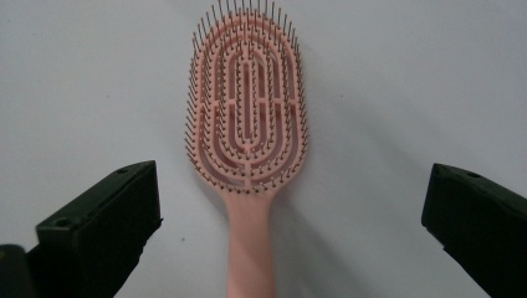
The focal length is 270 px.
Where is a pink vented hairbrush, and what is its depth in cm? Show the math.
Position in the image: (246, 139)
Endpoints: (188, 149), (306, 149)
Size in pixels = 306 - 188 = 118 px
Actual size ≈ 7.0 cm
Depth = focal length × actual size / size in pixels = 270 × 7.0 / 118 = 16.0 cm
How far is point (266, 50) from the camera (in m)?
0.18
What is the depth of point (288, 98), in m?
0.17
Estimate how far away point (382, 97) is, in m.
0.18
